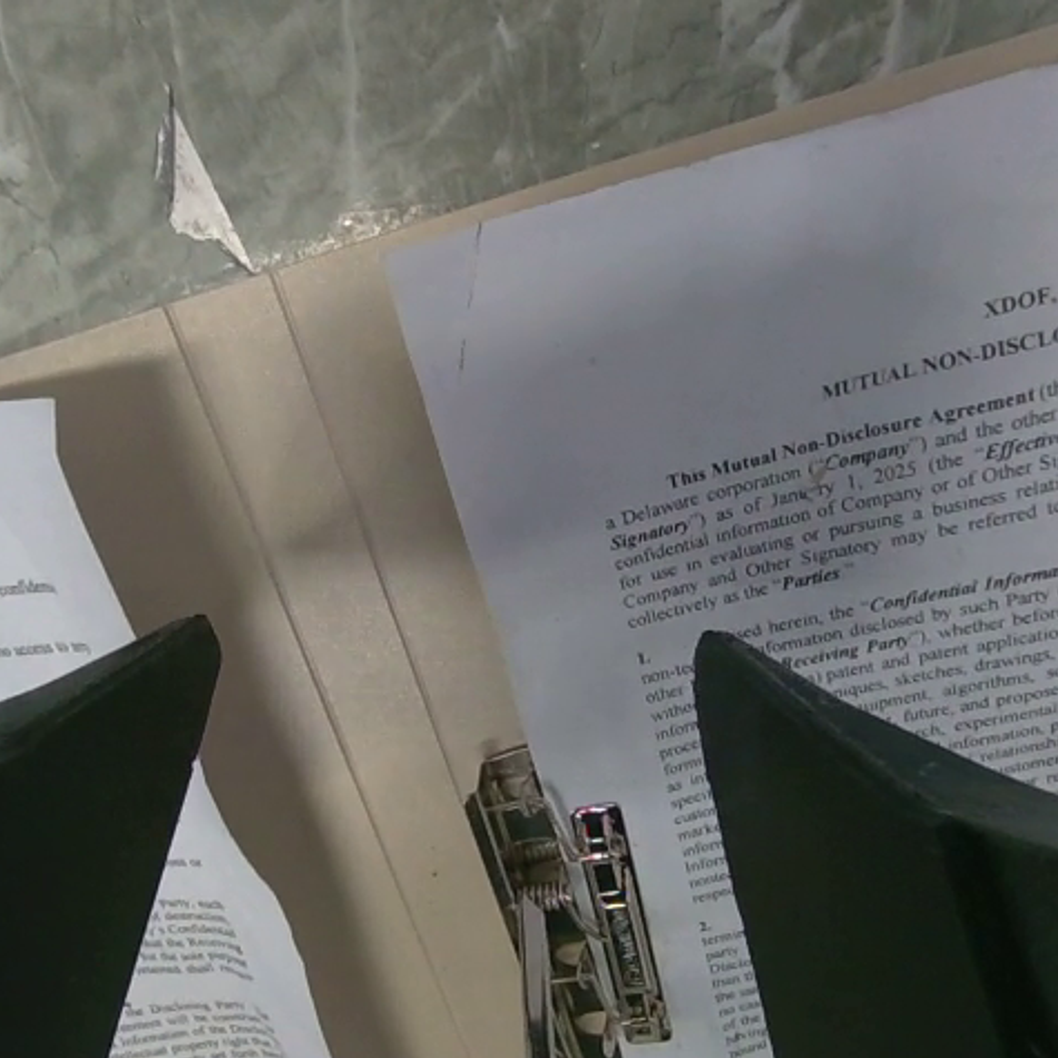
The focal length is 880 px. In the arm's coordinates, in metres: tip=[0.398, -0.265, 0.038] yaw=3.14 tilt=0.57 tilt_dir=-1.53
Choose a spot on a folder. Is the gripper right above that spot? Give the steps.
Folder: pixel (257, 479)
Where the gripper would land: (458, 595)
Gap right in the image ≈ -0.038 m
Gap up in the image ≈ 0.022 m
Image right, in the arm's axes = (cos(yaw), sin(yaw)) = (cos(3.14), sin(3.14)) = (-1.000, 0.002)
Image up, in the arm's axes = (-sin(yaw), cos(yaw)) = (-0.002, -1.000)
Move = gap right × image right + gap up × image up = -0.038 × (-1.000, 0.002) + 0.022 × (-0.002, -1.000) = (0.038, -0.022) m
New position = tip + move = (0.398, -0.265) + (0.038, -0.022) = (0.436, -0.287) m
Distance to move = √(0.038² + (-0.022)²) = 0.044 m
Lined up (within 0.02 m)? 0.044 ≥ 0.02, so no
